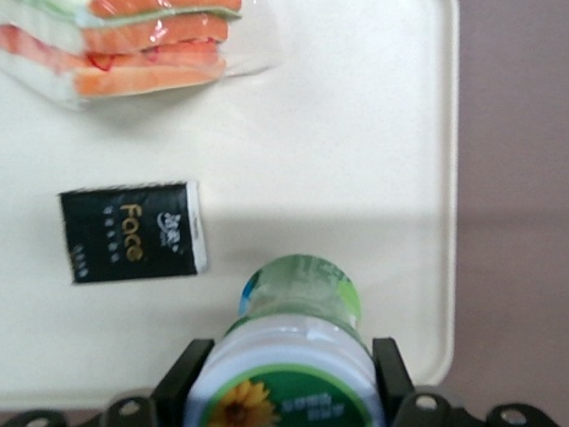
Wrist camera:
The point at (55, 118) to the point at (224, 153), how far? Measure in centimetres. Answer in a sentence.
A string stretched from the point at (55, 118) to the point at (224, 153) would measure 10.4 cm.
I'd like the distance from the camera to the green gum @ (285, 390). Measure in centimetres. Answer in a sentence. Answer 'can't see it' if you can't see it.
The camera is separated from the green gum @ (285, 390) by 12.0 cm.
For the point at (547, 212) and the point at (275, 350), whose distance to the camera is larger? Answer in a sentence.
Checking the point at (547, 212) against the point at (275, 350), the farther from the camera turns out to be the point at (547, 212).
